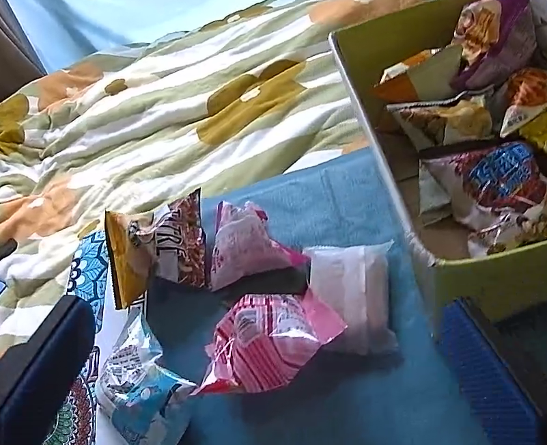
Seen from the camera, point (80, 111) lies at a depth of 110 centimeters.
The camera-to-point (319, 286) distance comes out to 35 centimeters.
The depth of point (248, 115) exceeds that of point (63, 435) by 48 centimeters.
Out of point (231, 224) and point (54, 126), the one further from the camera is point (54, 126).
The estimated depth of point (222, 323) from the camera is 32 centimeters.
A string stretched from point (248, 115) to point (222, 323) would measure 60 centimeters.
